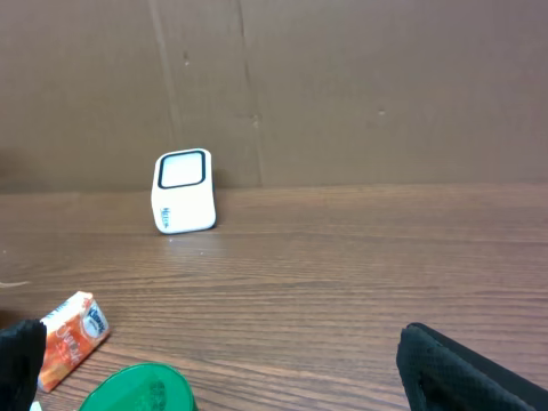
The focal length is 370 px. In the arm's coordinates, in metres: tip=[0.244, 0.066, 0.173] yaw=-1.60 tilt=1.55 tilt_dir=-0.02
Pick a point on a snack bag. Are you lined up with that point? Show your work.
Snack bag: at (78, 327)
Going straight down, the gripper lands: below the picture
Offset right in the picture ≈ -0.159 m
Offset up in the picture ≈ 0.181 m
Picture right, in the arm's axes = (cos(yaw), sin(yaw)) = (cos(-1.60), sin(-1.60)) = (-0.029, -1.000)
Picture up, in the arm's axes = (-sin(yaw), cos(yaw)) = (1.000, -0.029)
Move = offset right × picture right + offset up × picture up = -0.159 × (-0.029, -1.000) + 0.181 × (1.000, -0.029) = (0.186, 0.154) m
Goal = tip + move = (0.244, 0.066) + (0.186, 0.154) = (0.430, 0.220) m
Length of the move = √(0.186² + 0.154²) = 0.241 m
Lined up (within 0.02 m)? 0.241 ≥ 0.02, so no
